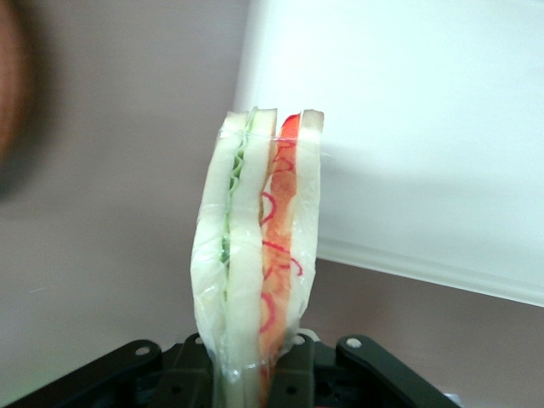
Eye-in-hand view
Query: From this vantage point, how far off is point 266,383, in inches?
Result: 3.6 inches
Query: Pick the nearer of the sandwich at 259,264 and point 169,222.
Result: the sandwich at 259,264
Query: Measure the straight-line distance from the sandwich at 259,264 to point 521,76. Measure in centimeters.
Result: 29.7 centimeters
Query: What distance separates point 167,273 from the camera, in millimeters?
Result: 367 millimeters
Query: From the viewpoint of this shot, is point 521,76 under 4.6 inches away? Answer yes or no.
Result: no
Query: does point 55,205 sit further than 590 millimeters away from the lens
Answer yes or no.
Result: no
